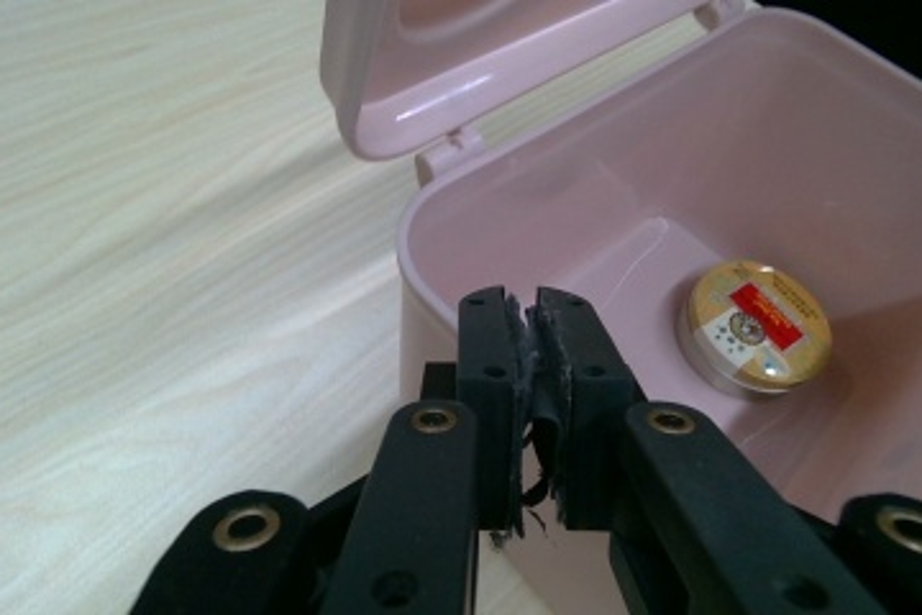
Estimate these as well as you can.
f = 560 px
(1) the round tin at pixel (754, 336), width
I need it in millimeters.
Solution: ~65 mm
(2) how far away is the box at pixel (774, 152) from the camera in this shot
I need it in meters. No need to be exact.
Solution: ~0.26 m
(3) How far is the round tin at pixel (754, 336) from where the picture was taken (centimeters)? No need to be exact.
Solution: ~26 cm
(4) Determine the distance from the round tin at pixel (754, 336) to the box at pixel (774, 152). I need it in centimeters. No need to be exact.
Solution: ~9 cm
